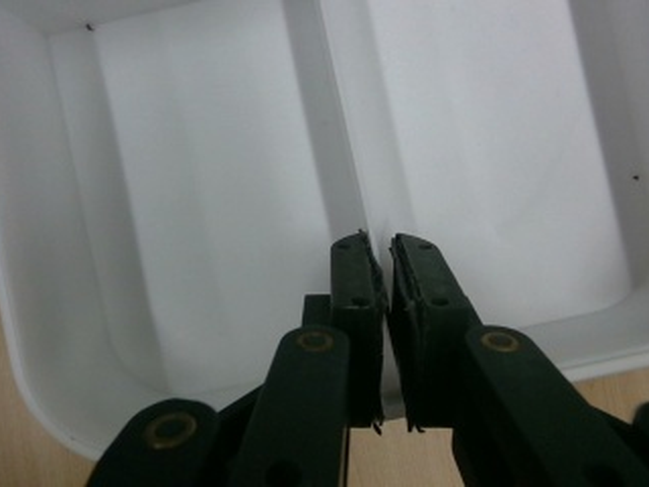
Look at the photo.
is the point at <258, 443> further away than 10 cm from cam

no

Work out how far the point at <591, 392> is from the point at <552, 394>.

21.6 cm

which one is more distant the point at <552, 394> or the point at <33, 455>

the point at <33, 455>

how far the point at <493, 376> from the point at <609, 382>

22.4 cm

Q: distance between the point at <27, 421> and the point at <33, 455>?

1.9 cm

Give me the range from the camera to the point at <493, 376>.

6.5 cm

